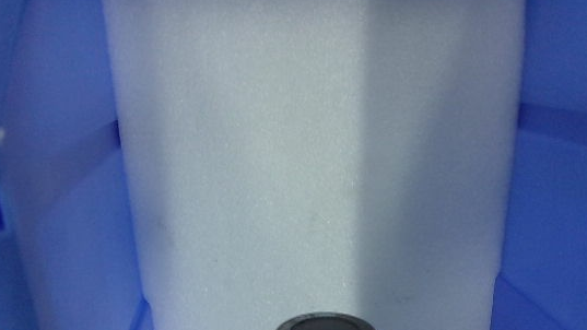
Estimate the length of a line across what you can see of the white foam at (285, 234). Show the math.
Actual size ≈ 19.0 cm
Edges: (136, 234), (501, 234)
Size in the image = 501 - 136 = 365 px
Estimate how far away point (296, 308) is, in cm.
27.0
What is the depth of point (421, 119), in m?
0.245
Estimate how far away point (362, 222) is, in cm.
25.8
